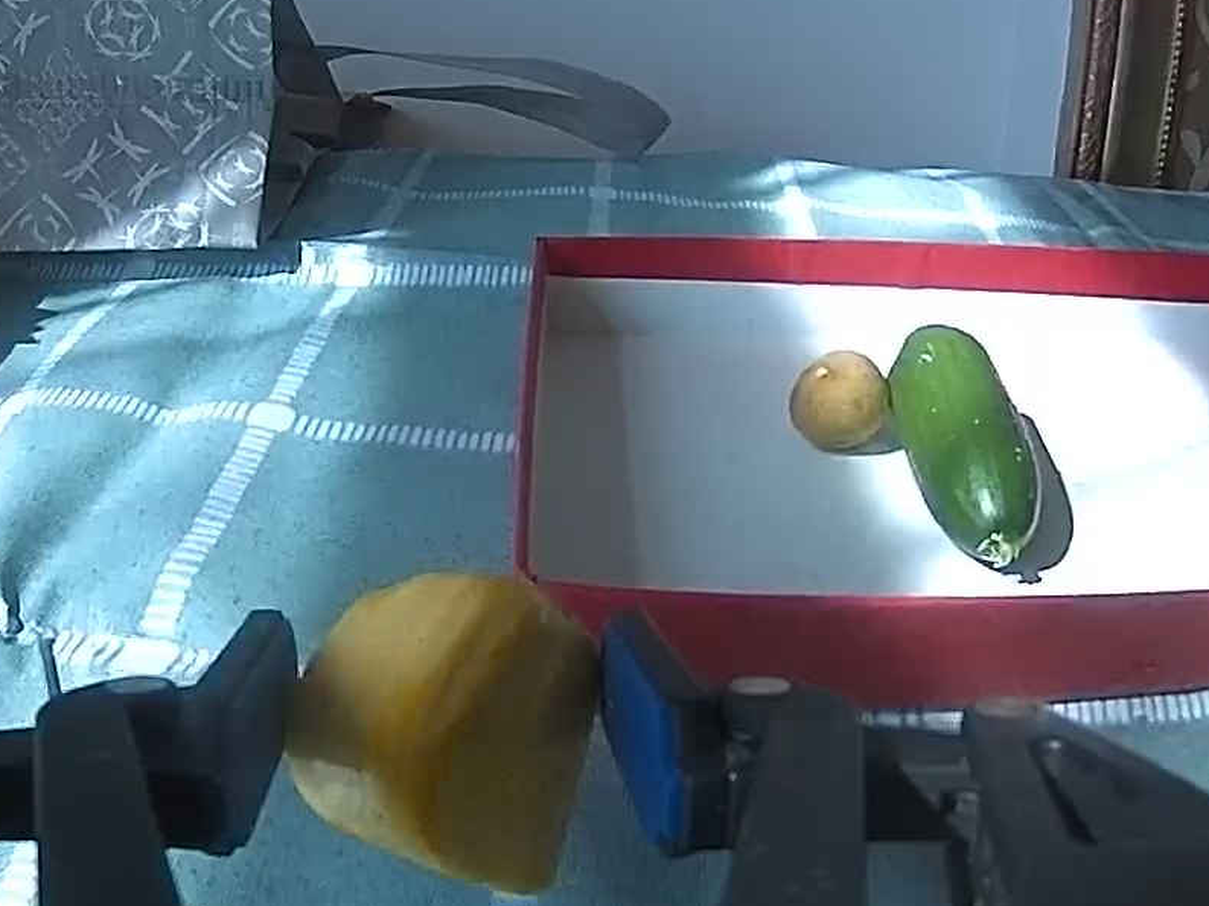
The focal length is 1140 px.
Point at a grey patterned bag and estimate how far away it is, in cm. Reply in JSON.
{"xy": [3, 110], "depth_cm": 43.2}
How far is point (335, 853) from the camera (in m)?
0.194
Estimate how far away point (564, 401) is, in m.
0.333
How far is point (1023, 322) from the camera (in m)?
0.358
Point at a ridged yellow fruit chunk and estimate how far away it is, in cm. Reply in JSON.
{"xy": [445, 719], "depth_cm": 13.4}
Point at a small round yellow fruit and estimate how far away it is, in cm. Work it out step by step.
Pixel: (841, 399)
Endpoints: (835, 350), (843, 454)
Size in pixels = sqrt((843 - 835)**2 + (454 - 350)**2) = 104 px
Actual size ~ 2.9 cm
Distance = focal length * actual size / size in pixels = 1140 * 2.9 / 104 = 31.8 cm
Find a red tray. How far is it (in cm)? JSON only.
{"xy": [1054, 650], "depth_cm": 20.8}
